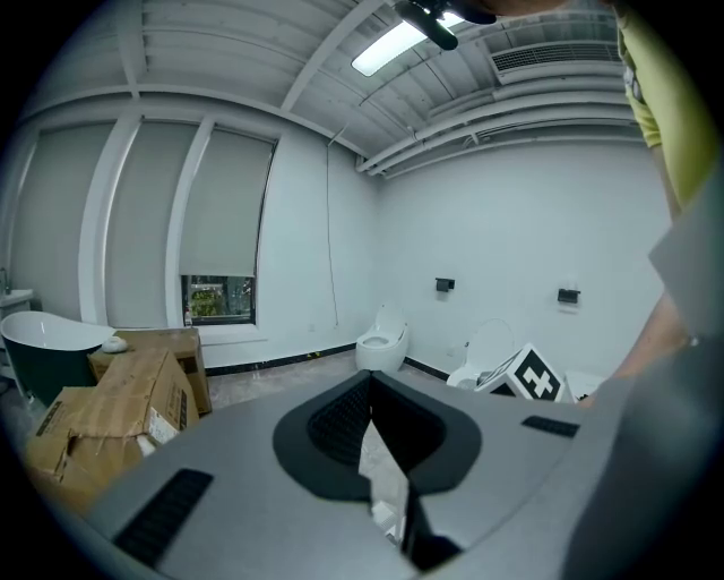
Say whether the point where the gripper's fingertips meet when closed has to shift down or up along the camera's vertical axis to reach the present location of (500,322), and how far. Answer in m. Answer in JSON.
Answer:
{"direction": "down", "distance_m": 0.205}

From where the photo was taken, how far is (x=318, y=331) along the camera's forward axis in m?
1.970

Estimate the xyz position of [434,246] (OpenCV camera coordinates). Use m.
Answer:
(0.784, -0.475, 1.781)

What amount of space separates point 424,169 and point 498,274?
152.2 cm

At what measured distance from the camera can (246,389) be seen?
118.2 cm

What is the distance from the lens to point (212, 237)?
4.116ft

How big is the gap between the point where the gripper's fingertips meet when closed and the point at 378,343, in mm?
1711

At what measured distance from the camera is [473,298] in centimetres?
149.5

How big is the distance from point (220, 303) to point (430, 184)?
268.6 centimetres

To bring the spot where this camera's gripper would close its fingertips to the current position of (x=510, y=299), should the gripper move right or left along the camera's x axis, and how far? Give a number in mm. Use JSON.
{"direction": "right", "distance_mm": 1294}

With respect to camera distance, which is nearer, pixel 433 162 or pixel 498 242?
pixel 498 242

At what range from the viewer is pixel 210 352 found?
1.232m

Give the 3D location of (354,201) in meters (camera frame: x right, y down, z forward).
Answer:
(-0.126, -1.177, 2.127)

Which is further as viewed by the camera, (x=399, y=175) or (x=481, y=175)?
(x=399, y=175)

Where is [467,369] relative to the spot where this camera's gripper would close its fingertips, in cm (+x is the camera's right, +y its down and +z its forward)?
(80.3, 57.8, 103.7)

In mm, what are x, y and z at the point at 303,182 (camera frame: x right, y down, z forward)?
(-678, -1196, 1683)

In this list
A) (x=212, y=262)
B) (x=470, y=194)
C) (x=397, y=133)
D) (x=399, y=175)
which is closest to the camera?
(x=212, y=262)

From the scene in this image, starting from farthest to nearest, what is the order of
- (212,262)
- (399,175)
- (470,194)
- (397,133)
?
(399,175)
(397,133)
(470,194)
(212,262)

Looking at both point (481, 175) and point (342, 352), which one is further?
point (342, 352)

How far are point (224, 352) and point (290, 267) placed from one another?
42.60 inches

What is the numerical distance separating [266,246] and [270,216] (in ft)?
1.006

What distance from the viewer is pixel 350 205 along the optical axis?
2.088 meters

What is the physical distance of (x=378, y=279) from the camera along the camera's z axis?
2.389 m

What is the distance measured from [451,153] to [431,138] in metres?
0.283

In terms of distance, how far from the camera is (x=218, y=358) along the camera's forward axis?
1280mm

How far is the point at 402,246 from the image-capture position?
2099 mm

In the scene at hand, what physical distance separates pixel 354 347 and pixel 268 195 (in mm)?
2124
